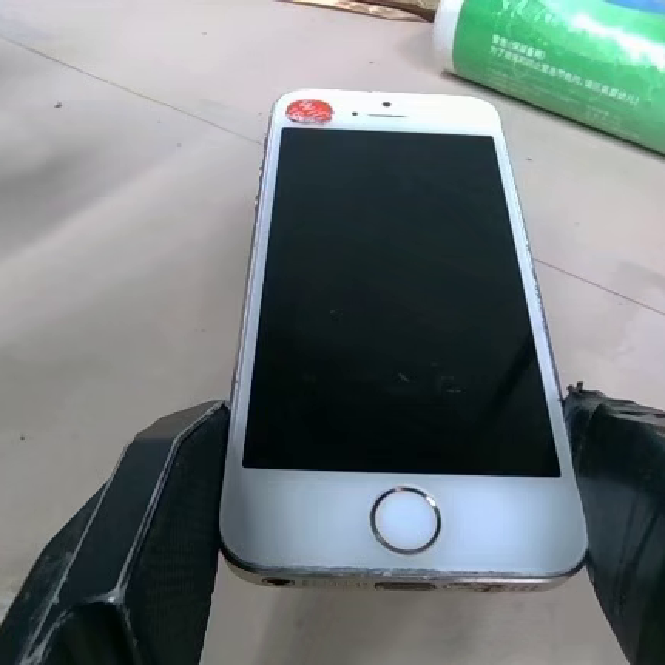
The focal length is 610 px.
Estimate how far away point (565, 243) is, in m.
0.213
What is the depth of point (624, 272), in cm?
20.4
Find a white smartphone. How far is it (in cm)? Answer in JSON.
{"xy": [397, 317], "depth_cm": 11.2}
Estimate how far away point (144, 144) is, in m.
0.238
